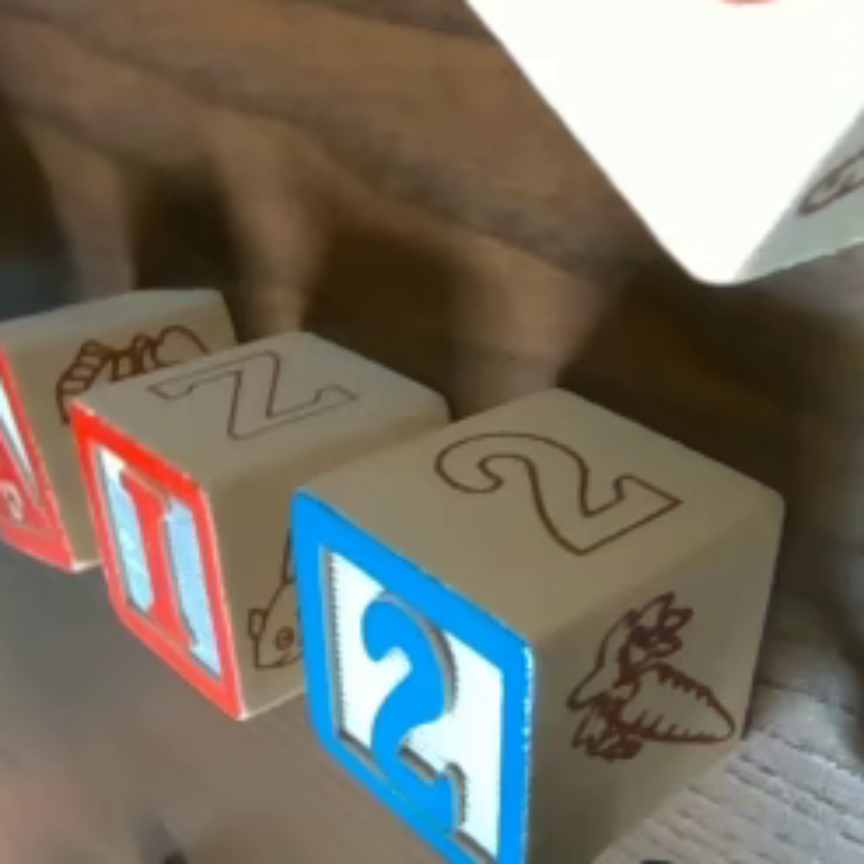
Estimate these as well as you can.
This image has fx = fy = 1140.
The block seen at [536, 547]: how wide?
0.04 meters

